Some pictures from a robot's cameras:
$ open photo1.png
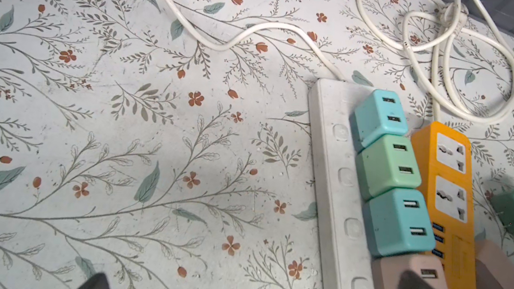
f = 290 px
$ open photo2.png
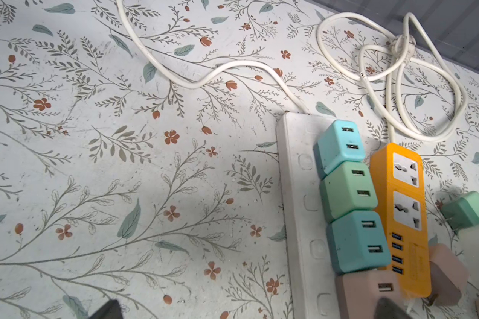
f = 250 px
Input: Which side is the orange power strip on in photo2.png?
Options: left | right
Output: right
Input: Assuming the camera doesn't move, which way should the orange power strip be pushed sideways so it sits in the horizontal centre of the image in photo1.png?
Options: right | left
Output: left
